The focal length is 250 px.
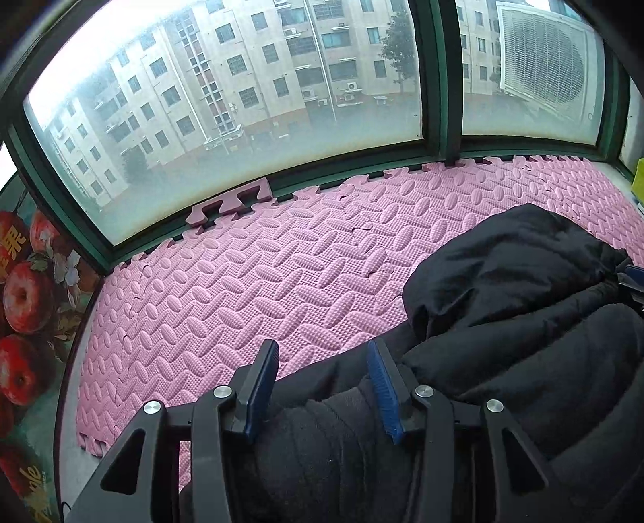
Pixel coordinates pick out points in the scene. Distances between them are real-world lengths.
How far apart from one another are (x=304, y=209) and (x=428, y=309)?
0.688ft

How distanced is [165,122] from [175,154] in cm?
5.5

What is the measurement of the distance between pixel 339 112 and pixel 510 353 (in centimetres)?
34.4

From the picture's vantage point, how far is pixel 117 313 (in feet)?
0.902

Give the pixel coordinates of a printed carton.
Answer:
[28,289]

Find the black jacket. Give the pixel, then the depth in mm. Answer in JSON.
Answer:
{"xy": [523, 305], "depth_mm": 95}

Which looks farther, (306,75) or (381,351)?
(306,75)

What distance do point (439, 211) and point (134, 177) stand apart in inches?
17.60

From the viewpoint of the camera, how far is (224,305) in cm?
23.6

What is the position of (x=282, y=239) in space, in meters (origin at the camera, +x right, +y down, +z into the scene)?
(-0.042, -0.044, 0.271)

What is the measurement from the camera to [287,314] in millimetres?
214

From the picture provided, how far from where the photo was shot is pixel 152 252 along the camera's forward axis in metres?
0.336

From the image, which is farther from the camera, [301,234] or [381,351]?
[301,234]

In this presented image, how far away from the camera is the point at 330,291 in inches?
8.57

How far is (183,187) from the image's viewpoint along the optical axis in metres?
0.339

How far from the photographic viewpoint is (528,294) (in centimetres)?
9.5

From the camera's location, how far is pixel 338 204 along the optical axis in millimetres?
290

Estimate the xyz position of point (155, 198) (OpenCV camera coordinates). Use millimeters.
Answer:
(-278, -135, 340)

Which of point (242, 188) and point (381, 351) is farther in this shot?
point (242, 188)
